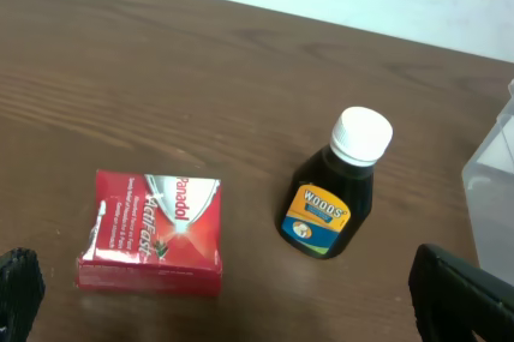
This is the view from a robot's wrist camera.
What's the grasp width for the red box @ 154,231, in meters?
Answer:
0.077
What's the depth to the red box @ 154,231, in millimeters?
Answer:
238
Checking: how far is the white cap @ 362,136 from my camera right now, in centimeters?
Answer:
21.4
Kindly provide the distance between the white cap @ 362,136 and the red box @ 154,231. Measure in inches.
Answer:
5.3
